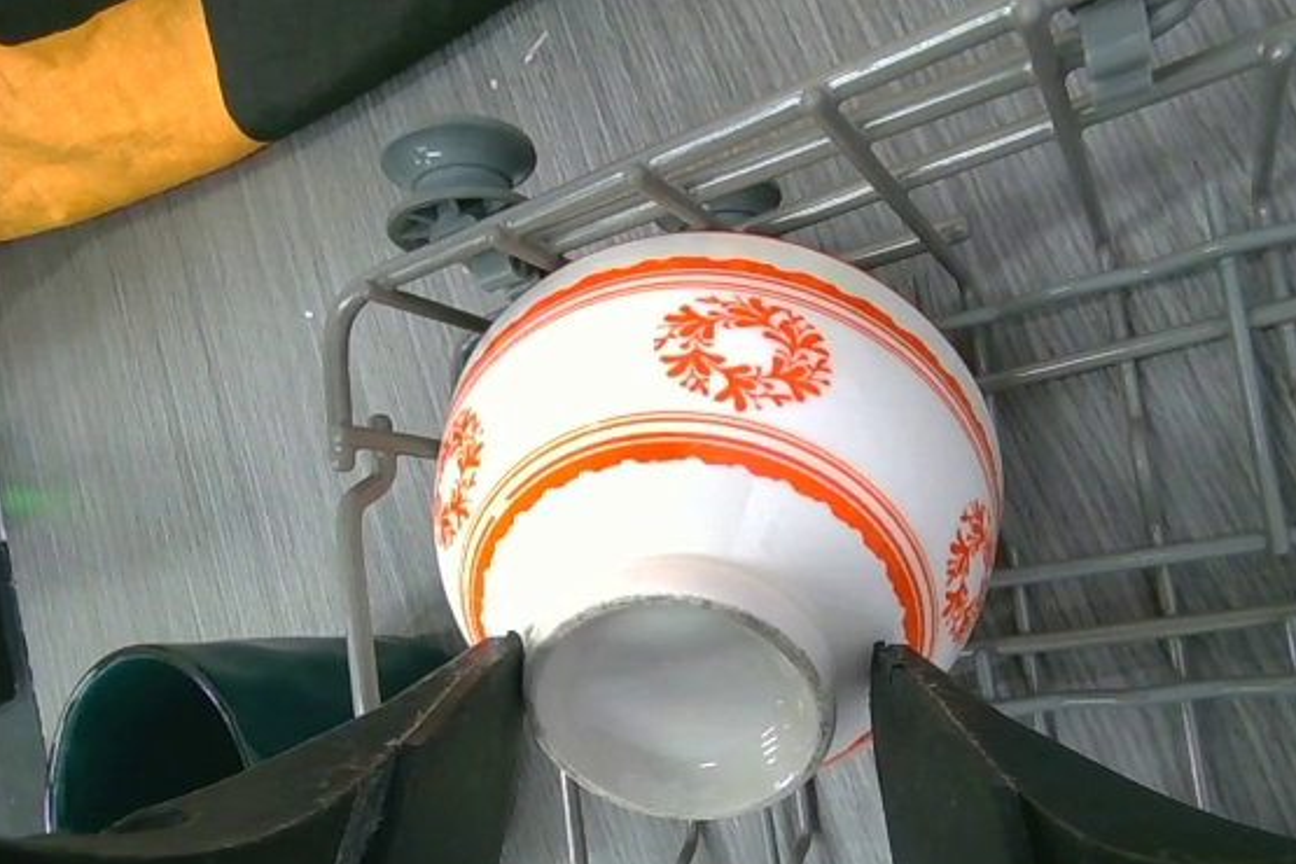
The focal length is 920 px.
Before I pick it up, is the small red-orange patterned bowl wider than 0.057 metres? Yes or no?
Yes.

